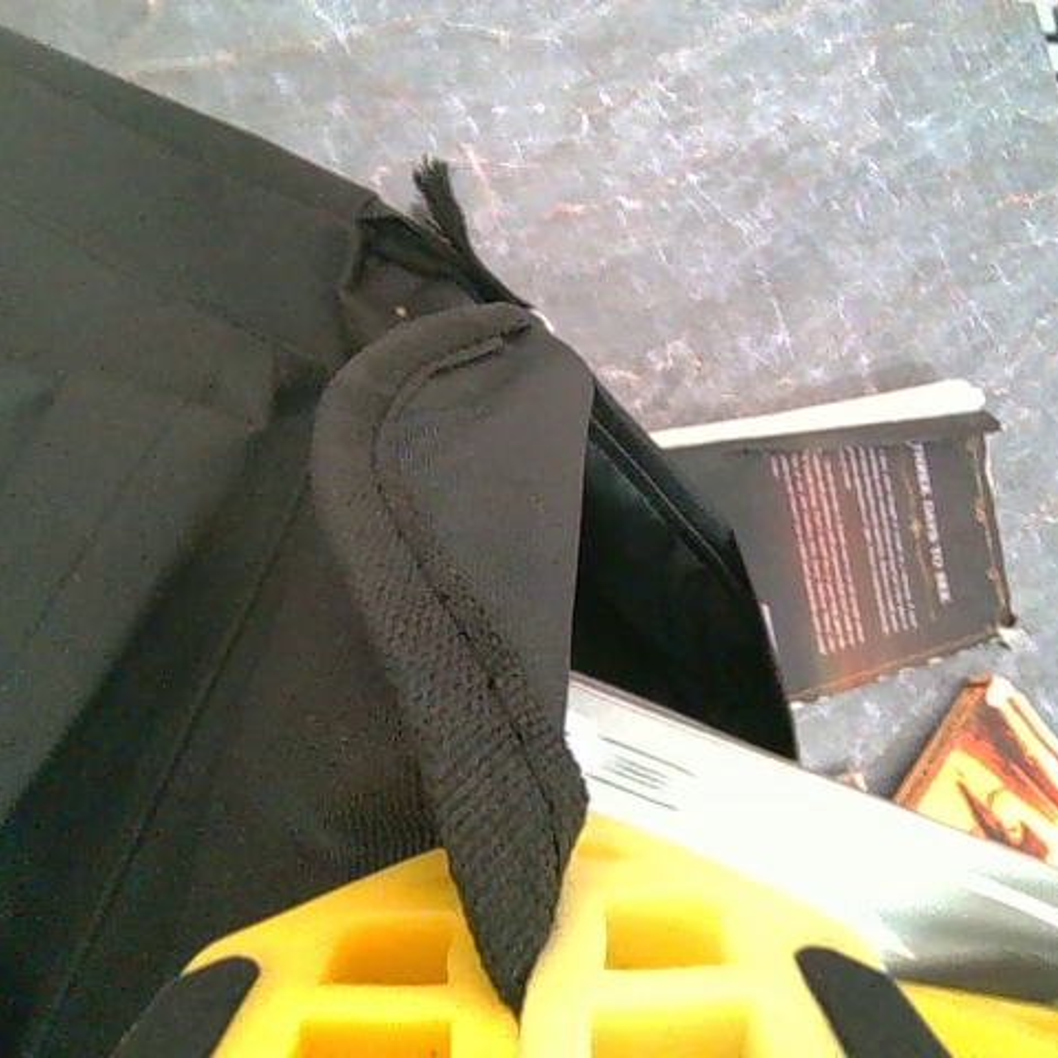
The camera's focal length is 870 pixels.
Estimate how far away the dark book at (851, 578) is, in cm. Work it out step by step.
Actual span ≈ 14.3 cm
Edge pixels: (821, 405), (869, 681)
Span in pixels = √((869 − 821)² + (681 − 405)²) = 280 px
Depth = focal length × actual span ÷ span in pixels = 870 × 14.3 ÷ 280 = 44.4 cm
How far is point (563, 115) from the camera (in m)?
0.434
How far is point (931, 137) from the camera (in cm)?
52.4
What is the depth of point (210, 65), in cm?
37.6
